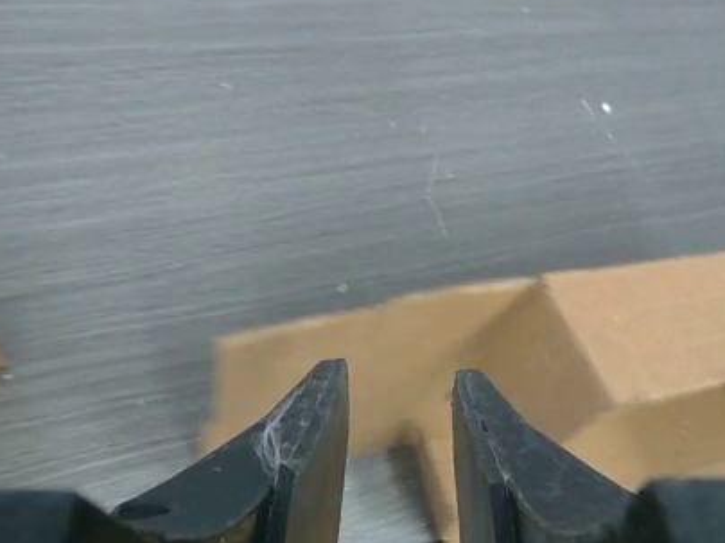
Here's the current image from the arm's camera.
How far are the pincers' tips from the box at pixel x=691, y=366?
A: 15.7cm B: 30.2cm C: 111.5cm D: 58.0cm
A
